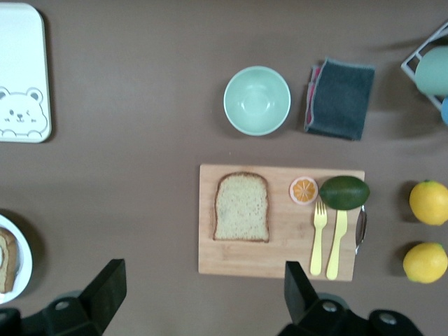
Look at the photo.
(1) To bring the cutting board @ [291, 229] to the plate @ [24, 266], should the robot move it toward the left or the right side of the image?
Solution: Left.
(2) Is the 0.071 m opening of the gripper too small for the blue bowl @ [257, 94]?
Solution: Yes.
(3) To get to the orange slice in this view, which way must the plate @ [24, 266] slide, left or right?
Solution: Right.
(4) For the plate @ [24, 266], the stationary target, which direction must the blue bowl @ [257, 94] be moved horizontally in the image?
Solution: Left.
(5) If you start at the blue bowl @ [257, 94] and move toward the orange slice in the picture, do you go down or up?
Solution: Down.
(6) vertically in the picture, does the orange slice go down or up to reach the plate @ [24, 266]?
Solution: Down.
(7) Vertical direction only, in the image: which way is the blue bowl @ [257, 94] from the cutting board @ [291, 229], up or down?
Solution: Up.
